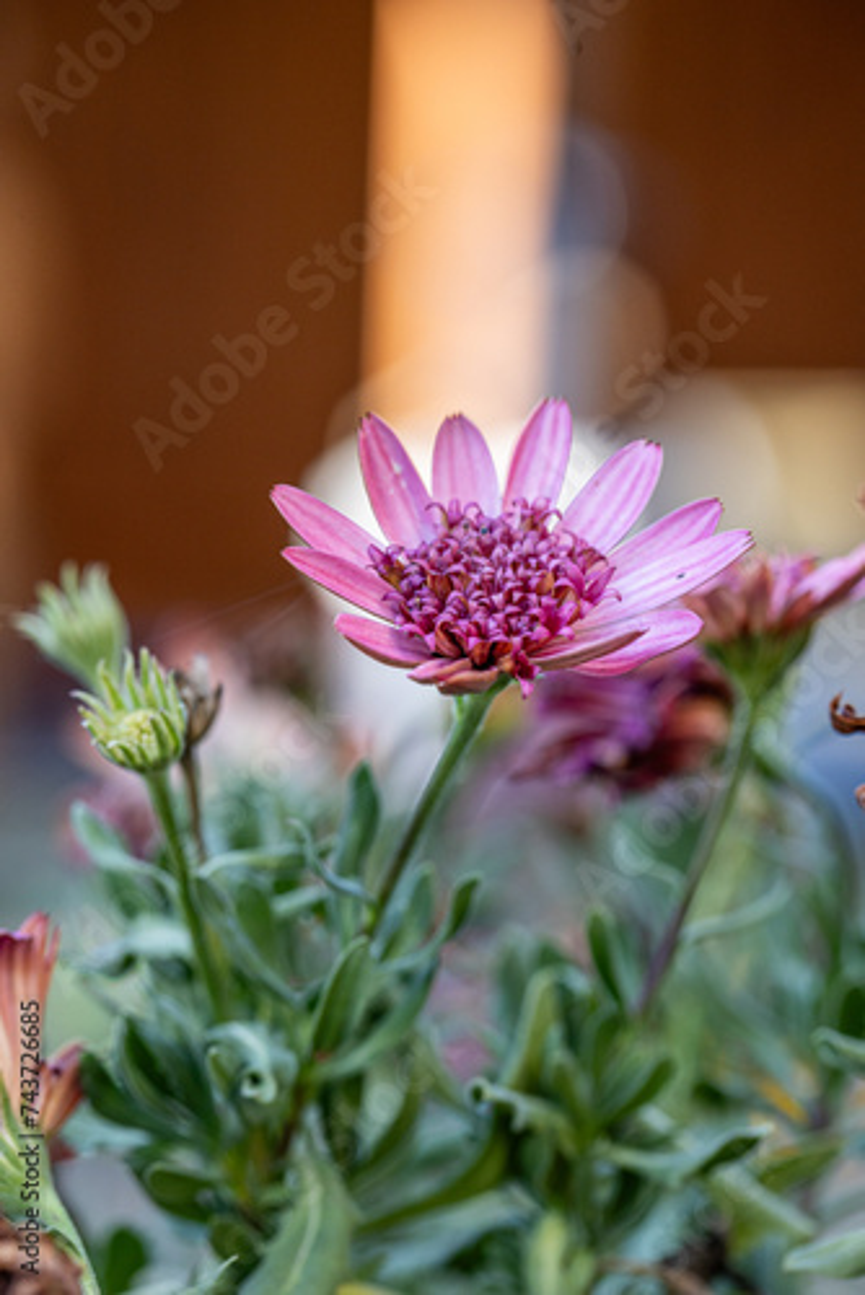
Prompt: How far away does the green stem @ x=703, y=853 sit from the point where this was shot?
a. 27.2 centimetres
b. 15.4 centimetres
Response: a

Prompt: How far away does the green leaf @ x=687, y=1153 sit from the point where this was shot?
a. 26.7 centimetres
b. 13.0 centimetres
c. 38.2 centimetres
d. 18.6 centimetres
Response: a

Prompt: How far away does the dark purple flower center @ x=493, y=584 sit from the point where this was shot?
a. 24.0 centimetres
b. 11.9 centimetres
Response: a

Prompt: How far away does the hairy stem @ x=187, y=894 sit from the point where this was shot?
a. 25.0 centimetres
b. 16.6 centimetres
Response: a

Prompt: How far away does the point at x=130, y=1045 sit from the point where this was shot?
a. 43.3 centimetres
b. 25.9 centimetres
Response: b

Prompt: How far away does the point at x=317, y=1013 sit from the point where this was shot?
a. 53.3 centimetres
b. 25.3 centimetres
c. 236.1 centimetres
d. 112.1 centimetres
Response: b

